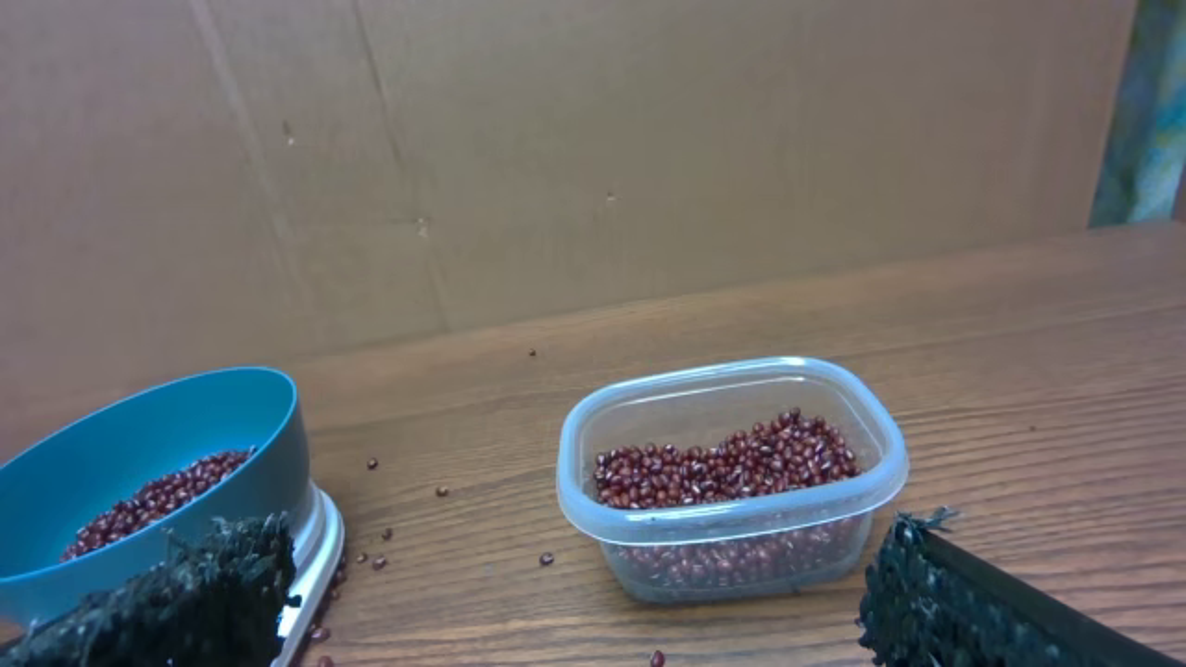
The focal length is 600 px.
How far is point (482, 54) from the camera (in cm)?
53.6
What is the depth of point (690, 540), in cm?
24.9
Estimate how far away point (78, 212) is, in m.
0.594
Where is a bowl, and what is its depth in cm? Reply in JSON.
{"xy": [792, 534], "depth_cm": 26.1}
